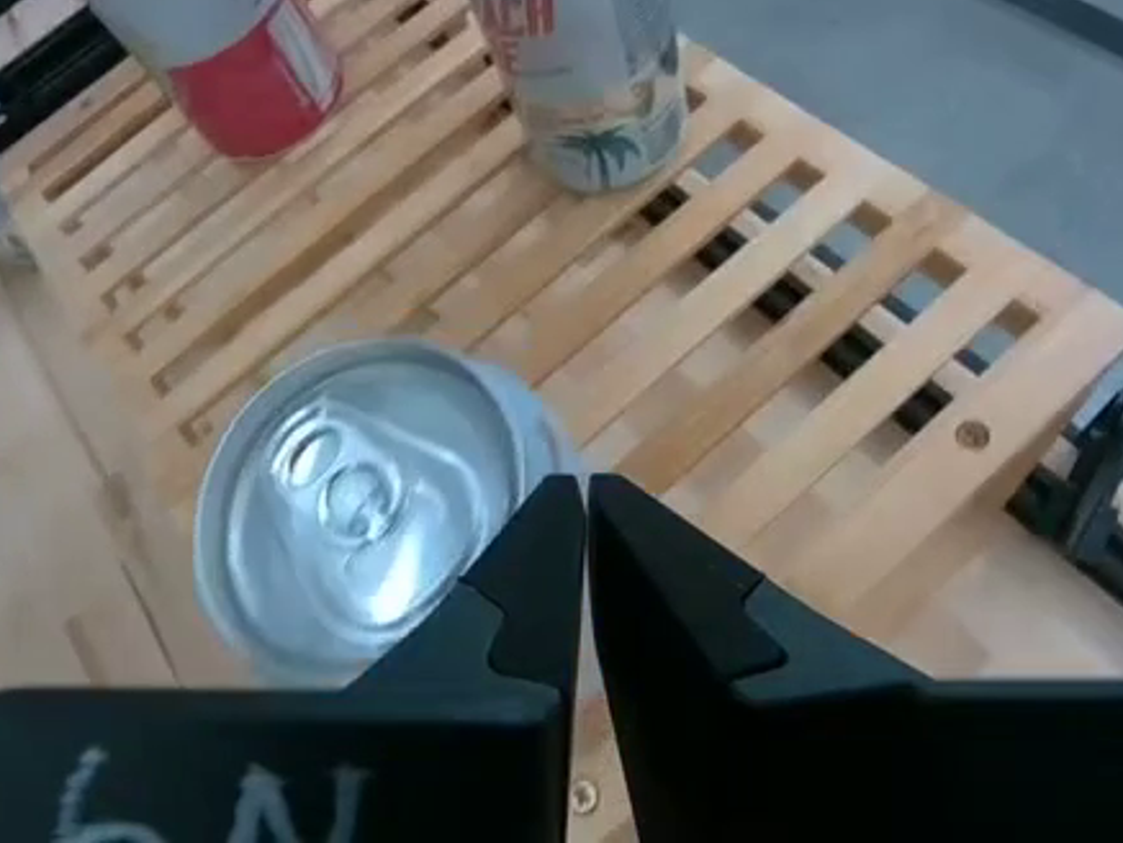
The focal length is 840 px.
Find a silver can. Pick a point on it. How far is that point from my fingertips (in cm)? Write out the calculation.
Where the fingertips would meet: pixel (597, 516), depth ≈ 10.9 cm
Silver can: pixel (386, 453), depth ≈ 12.5 cm
Ahead = object depth - fingertip depth = 12.5 - 10.9 = 1.6 cm
Right of the fingertips ≈ -3.0 cm
Down from the fingertips ≈ -0.7 cm
Distance = sqrt(ahead^2 + right^2 + down^2) = sqrt(1.6^2 + (-3.0)^2 + (-0.7)^2) = 3.5 cm
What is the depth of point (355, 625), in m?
0.115
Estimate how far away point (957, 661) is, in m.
0.345
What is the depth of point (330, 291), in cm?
30.5
